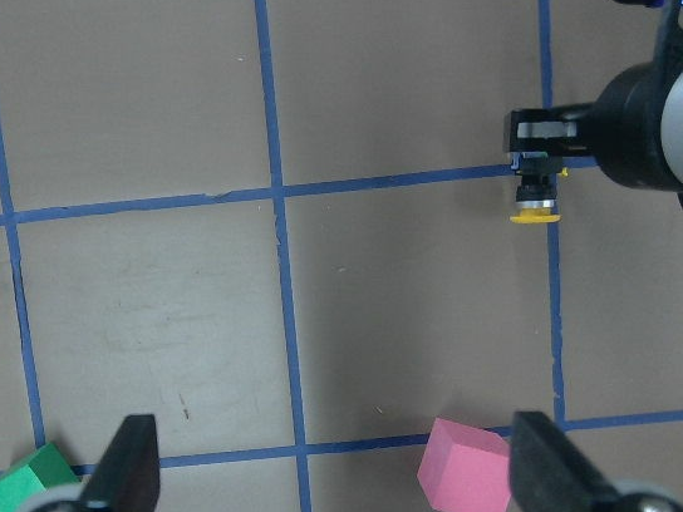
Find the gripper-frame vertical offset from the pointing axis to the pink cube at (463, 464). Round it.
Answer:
Down: 17 cm
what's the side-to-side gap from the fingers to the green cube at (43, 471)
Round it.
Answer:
Left: 23 cm
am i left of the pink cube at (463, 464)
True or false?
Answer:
True
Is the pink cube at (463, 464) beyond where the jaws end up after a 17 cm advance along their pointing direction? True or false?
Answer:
True
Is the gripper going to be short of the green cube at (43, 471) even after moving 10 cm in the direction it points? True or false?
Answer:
True
